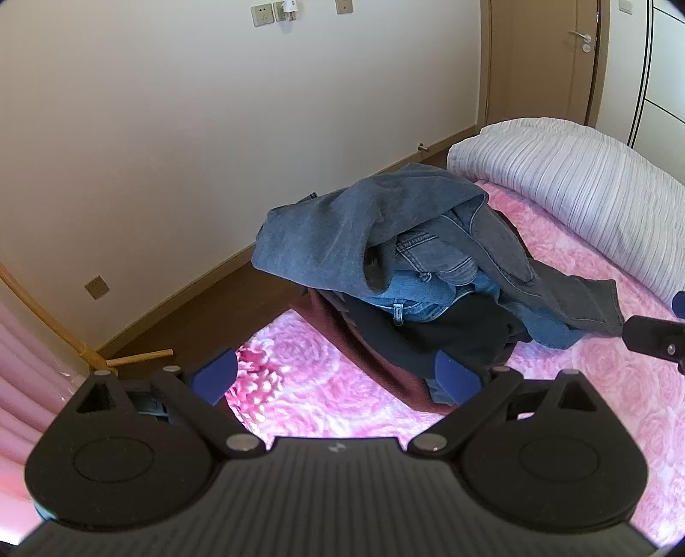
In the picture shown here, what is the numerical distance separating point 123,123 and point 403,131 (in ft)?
5.477

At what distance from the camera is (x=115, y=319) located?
4.275 feet

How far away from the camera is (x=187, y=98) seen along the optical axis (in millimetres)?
1046

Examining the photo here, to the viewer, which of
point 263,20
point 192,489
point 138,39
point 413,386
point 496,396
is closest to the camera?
point 192,489

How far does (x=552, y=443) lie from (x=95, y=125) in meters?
1.387

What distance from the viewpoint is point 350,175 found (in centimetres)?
186.6

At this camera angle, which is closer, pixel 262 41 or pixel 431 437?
pixel 431 437

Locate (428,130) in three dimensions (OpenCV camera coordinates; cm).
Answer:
(64.9, -106.1, 210.1)

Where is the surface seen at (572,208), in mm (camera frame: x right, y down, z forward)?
(746, -215, 808)

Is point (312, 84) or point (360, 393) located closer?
point (360, 393)

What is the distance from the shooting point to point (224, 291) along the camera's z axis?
1595 millimetres

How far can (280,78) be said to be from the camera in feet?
4.129

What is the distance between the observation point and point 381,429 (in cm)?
53.9

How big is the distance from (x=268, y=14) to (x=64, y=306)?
1.595 metres

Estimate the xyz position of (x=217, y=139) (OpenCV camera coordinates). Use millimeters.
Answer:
(-531, -598, 1240)

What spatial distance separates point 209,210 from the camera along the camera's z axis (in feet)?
4.582

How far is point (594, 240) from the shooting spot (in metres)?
0.781

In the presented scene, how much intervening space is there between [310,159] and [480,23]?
1.945 meters

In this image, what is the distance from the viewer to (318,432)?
1.748 feet

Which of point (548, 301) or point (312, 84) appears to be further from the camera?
point (312, 84)

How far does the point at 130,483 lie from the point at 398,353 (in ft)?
1.643

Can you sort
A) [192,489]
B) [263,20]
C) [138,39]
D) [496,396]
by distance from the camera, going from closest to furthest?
[192,489], [496,396], [138,39], [263,20]

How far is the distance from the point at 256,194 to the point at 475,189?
1.252 meters
